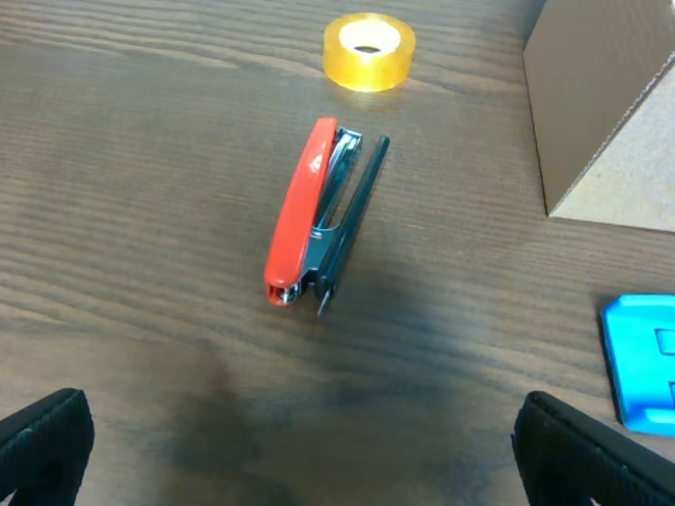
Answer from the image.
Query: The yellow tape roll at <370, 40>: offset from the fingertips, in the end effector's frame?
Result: 4.3 centimeters right / 6.7 centimeters up / 24.0 centimeters forward
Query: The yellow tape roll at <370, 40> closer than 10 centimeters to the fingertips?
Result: Nope
